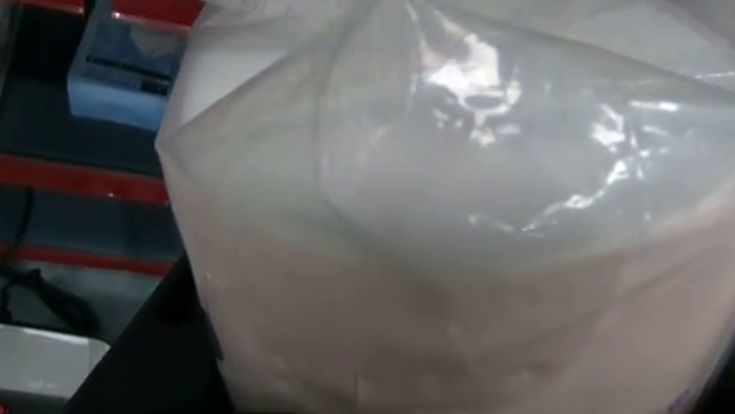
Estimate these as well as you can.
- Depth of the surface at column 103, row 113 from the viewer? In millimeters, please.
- roughly 660 mm
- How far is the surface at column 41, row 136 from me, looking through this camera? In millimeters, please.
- roughly 653 mm
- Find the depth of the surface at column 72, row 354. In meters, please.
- roughly 0.852 m
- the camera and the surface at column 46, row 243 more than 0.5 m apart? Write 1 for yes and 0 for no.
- 1
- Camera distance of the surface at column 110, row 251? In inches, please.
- roughly 39.4 in
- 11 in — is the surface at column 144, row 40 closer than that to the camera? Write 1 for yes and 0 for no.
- 0
